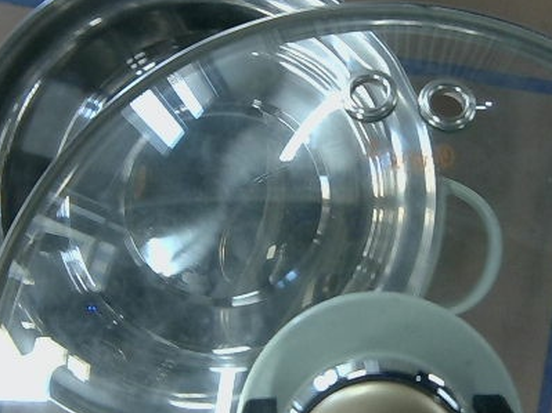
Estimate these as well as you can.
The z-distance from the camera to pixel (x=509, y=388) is 15 cm.
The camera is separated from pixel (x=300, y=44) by 23 cm.
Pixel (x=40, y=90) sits 34 cm from the camera.
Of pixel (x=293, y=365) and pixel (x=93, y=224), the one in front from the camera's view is pixel (x=293, y=365).
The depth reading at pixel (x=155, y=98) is 23 cm.
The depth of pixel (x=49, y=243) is 23 cm.
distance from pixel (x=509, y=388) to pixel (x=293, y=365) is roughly 5 cm
